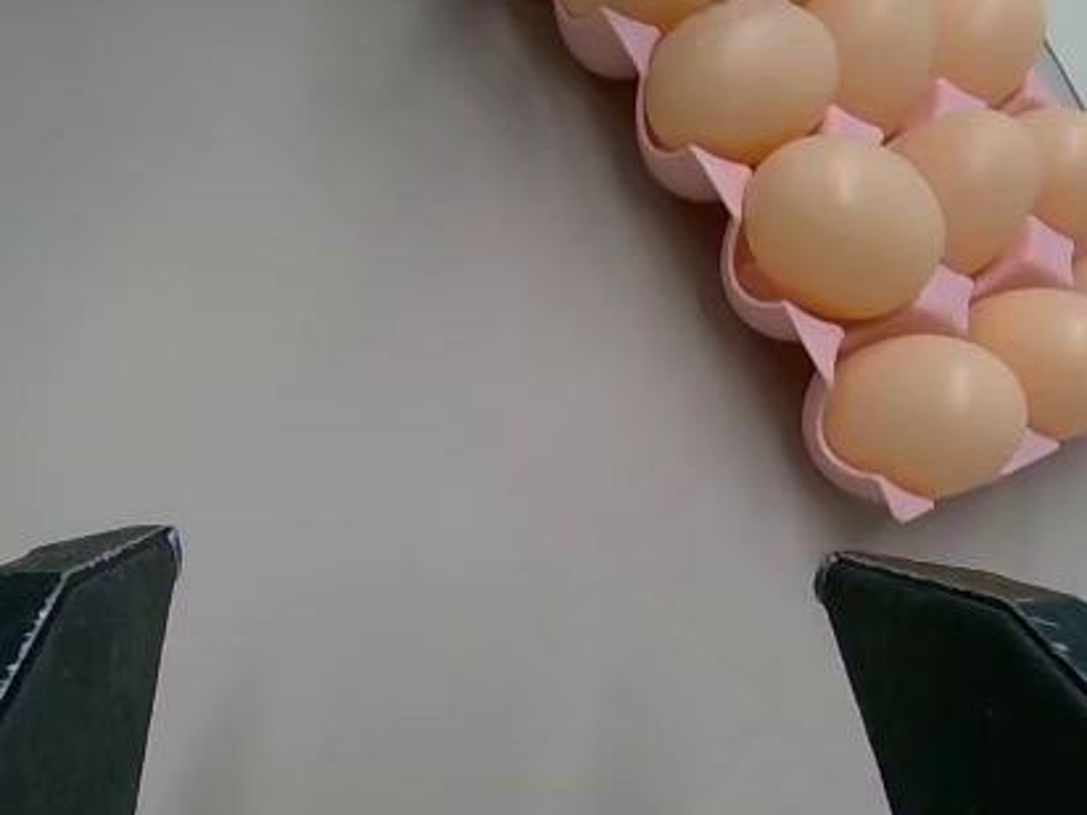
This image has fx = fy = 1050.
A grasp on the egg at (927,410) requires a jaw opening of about 0.042 m.
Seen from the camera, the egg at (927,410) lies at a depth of 0.232 m.
